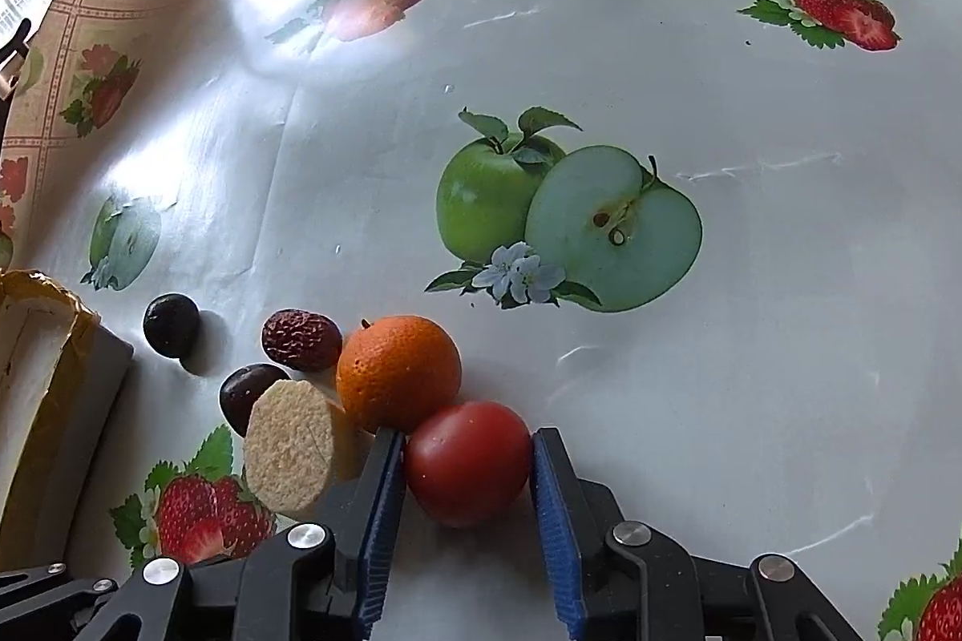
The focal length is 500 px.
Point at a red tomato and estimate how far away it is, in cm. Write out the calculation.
Pixel: (466, 456)
Edge pixels: (411, 490), (529, 434)
Span in the image = sqrt((529 - 411)^2 + (490 - 434)^2) = 131 px
Actual span ≈ 3.1 cm
Depth = focal length * actual span / span in the image = 500 * 3.1 / 131 = 11.8 cm
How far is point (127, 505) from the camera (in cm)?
16.3
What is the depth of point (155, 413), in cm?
18.1
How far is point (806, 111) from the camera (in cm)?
14.5
